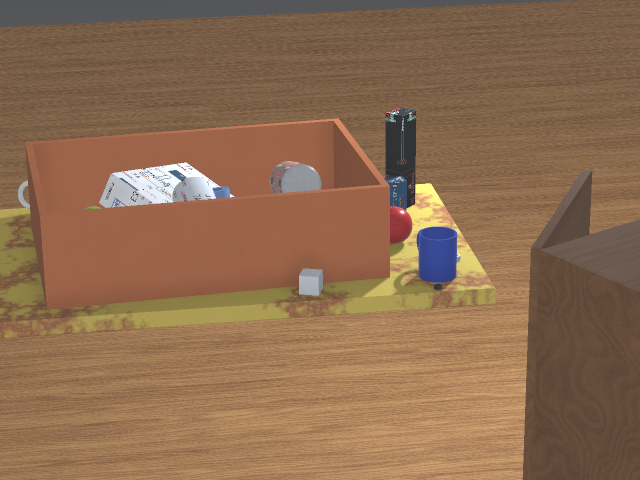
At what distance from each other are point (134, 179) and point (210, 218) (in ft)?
0.738

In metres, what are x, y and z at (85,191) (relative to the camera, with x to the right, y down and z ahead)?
(-0.444, -0.092, 3.356)

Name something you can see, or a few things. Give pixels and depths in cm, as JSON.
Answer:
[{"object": "box", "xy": [401, 148], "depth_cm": 338.5}, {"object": "can", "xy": [294, 178], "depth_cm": 318.0}]

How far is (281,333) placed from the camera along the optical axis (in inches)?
184.63

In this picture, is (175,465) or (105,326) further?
(175,465)

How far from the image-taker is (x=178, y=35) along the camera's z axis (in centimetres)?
753.2

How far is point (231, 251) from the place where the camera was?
3043mm

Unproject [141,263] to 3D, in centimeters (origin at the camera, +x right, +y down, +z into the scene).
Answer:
(-30.3, 4.0, 301.5)

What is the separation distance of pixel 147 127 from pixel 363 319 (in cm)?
185.2

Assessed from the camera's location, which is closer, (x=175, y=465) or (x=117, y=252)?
(x=117, y=252)

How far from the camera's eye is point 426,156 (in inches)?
237.05

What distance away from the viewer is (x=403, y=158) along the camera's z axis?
11.143ft

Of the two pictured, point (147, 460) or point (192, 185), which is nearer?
point (192, 185)

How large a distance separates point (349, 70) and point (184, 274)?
4.049 m

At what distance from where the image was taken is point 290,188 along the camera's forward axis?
3.180 meters

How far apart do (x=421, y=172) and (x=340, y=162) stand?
2.505m

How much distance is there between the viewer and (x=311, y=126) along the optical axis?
11.177 ft

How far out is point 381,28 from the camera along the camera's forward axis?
7604 mm
